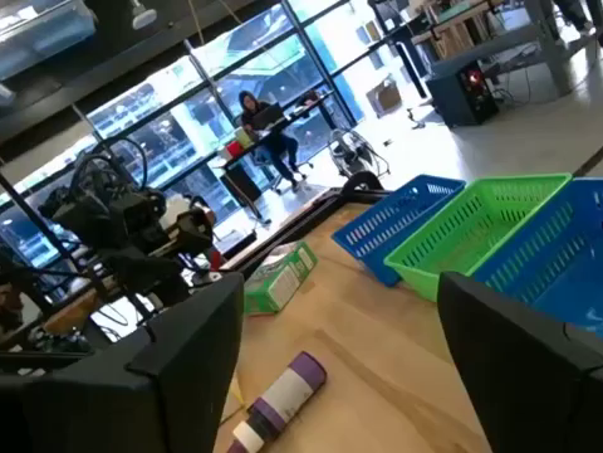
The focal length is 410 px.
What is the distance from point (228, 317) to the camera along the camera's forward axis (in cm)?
9.1

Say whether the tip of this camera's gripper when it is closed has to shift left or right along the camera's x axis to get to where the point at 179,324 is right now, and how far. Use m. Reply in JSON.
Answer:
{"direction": "left", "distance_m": 0.036}

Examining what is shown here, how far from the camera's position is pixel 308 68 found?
13.686 feet

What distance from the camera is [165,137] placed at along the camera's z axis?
4.04 m

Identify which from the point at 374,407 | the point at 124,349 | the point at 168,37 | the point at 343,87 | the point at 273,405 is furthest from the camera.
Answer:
the point at 343,87

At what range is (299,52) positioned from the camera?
411.8 centimetres

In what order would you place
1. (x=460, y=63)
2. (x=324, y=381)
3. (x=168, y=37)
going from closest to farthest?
1. (x=324, y=381)
2. (x=460, y=63)
3. (x=168, y=37)

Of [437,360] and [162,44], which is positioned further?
[162,44]

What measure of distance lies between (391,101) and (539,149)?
7.249ft

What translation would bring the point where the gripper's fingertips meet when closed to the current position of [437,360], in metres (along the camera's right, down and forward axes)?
(0.099, 0.092, 0.226)

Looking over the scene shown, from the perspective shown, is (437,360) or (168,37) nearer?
(437,360)

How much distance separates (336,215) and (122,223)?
385 millimetres

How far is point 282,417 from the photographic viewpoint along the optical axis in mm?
357

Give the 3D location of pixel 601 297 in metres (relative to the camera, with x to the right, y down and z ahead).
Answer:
(0.220, 0.052, 0.291)

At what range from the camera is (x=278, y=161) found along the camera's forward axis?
4251mm

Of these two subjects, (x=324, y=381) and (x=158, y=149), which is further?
(x=158, y=149)

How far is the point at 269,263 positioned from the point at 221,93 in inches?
147.97

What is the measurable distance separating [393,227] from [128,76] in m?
4.02

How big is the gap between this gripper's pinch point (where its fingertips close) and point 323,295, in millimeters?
440

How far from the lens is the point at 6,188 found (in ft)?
11.20

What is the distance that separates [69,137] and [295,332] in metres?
4.06

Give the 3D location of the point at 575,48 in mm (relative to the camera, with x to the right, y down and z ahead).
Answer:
(2032, -1316, 2939)

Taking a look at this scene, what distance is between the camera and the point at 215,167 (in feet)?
13.69

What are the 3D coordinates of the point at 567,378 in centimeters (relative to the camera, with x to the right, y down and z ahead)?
(4.0, 2.3, 6.1)

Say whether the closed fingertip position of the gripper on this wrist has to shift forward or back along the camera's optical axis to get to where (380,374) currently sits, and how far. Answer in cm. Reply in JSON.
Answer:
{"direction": "forward", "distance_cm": 24.9}

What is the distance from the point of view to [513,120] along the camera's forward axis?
9.881 feet

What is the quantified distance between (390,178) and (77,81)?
2922 millimetres
